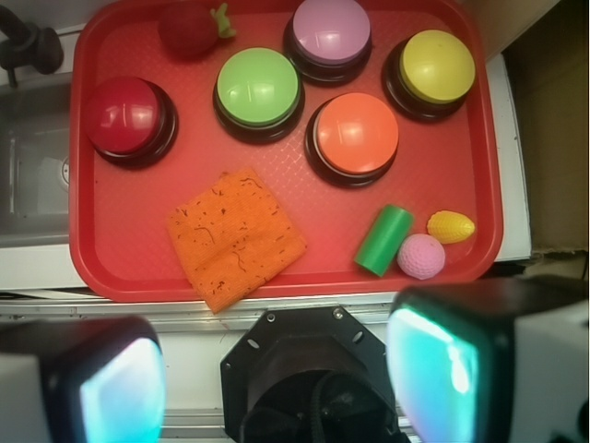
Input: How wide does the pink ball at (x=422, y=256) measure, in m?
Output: 0.040 m
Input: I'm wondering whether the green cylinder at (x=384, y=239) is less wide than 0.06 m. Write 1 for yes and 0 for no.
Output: 1
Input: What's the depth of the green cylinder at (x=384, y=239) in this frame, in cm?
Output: 26.7 cm
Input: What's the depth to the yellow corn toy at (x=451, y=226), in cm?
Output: 26.6 cm
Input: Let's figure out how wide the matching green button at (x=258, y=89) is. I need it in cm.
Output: 7.5 cm
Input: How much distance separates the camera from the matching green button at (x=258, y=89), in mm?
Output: 262 mm
